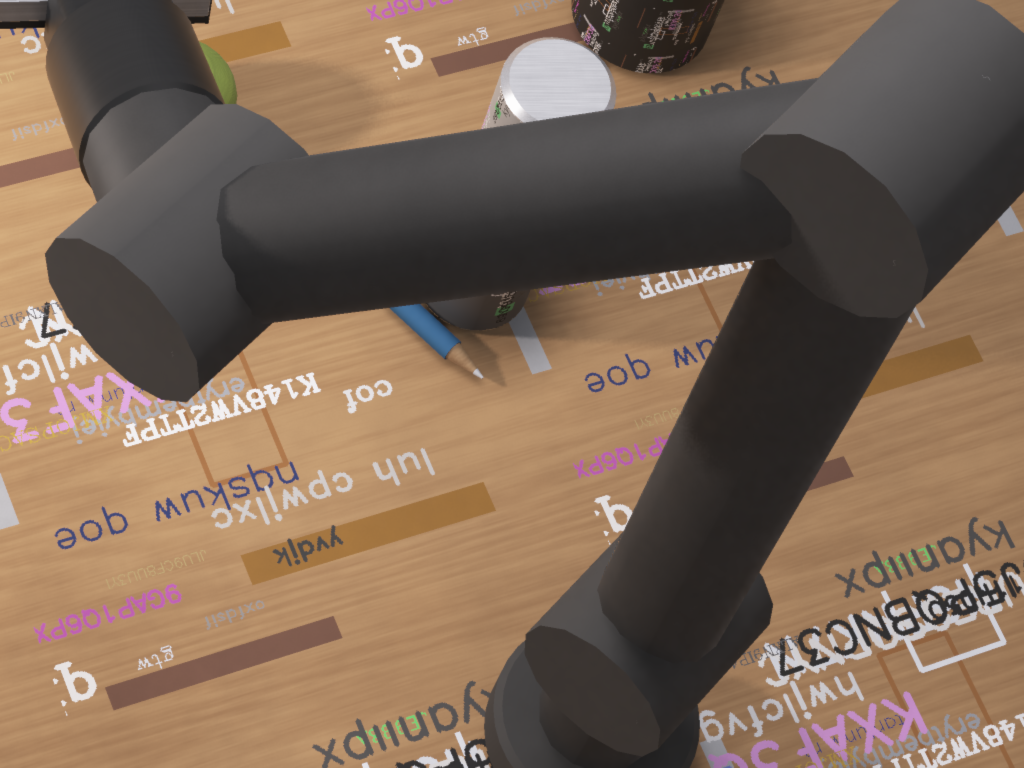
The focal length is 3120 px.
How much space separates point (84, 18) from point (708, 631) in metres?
0.416

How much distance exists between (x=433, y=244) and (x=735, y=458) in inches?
7.53

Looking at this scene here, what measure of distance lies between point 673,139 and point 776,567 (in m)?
0.621

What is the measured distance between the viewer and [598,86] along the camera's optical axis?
1742mm

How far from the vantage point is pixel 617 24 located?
73.28 inches

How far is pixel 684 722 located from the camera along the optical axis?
1.670 metres

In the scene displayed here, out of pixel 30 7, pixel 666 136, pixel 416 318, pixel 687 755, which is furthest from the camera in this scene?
pixel 416 318

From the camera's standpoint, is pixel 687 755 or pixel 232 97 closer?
pixel 687 755

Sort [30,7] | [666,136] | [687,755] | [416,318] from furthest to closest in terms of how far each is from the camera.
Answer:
[416,318]
[687,755]
[30,7]
[666,136]

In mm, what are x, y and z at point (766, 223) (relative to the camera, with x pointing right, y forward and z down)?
(96, 1171, -60)

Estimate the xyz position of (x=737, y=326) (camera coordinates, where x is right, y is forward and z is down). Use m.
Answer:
(0.093, 1.282, -0.024)

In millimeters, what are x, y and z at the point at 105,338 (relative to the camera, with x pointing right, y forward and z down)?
(-169, 1298, -19)

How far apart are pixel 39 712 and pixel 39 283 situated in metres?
0.258

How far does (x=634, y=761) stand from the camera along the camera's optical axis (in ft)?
5.424

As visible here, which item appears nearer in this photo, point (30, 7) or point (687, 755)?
point (30, 7)

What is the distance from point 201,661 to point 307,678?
0.189 feet

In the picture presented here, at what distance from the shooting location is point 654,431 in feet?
5.869

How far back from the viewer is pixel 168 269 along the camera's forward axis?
4.078 ft

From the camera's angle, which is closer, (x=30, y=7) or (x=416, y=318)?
(x=30, y=7)

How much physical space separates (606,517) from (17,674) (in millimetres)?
342

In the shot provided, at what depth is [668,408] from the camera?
70.77 inches

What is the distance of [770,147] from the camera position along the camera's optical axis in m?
1.146

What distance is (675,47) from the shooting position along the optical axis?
187.4 cm
